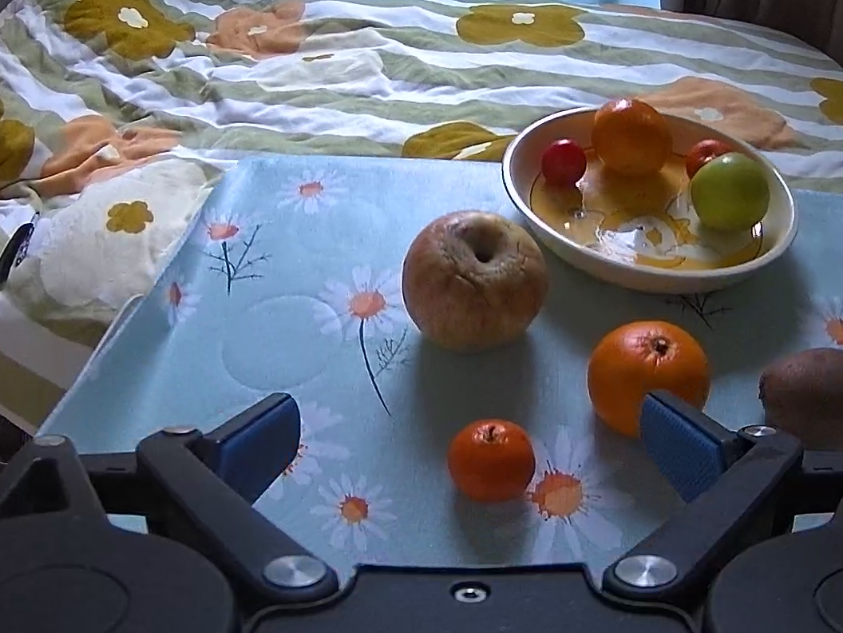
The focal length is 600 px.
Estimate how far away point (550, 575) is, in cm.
6.3
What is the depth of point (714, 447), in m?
0.106
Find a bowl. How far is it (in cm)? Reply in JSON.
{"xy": [628, 232], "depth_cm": 37.7}
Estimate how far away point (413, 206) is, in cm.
41.0
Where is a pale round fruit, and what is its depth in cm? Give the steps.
Pixel: (472, 278)
Edges: (403, 295), (545, 264)
Size in pixels = √((545 − 403)² + (295 − 264)²) = 145 px
Real size ≈ 7.0 cm
Distance from the camera = focal length × real size ÷ size in pixels = 600 × 7.0 ÷ 145 = 29.0 cm
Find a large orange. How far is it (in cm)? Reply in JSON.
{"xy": [641, 358], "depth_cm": 25.3}
